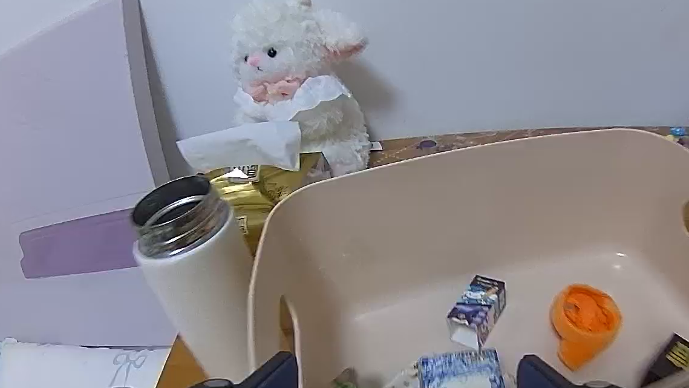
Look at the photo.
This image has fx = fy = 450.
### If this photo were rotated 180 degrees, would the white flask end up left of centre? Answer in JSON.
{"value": "no"}

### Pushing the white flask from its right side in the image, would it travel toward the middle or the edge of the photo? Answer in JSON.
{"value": "the edge"}

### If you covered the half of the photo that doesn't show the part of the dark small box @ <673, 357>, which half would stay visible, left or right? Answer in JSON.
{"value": "right"}

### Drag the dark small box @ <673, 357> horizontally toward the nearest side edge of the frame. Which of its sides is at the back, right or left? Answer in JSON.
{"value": "left"}

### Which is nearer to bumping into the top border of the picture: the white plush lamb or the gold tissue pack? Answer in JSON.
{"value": "the white plush lamb"}

